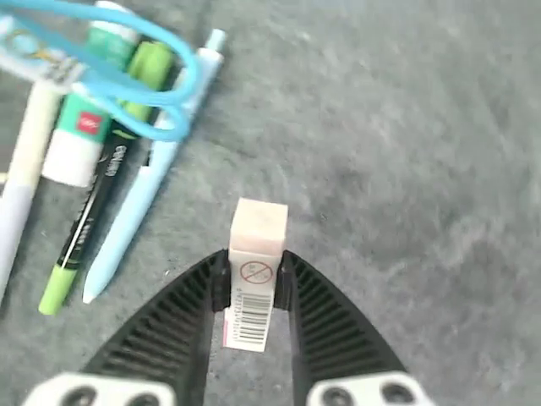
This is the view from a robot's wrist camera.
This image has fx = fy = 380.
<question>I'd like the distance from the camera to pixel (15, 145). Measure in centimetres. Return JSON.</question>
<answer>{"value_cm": 18.0}</answer>
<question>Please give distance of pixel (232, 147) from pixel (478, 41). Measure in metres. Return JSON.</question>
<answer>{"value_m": 0.131}</answer>
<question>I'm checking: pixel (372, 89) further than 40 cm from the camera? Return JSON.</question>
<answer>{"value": false}</answer>
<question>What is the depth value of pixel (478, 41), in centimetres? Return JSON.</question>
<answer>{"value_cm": 18.7}</answer>
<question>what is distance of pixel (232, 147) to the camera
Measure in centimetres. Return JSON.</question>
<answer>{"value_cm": 18.6}</answer>
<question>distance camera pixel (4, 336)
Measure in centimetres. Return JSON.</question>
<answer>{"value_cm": 19.0}</answer>
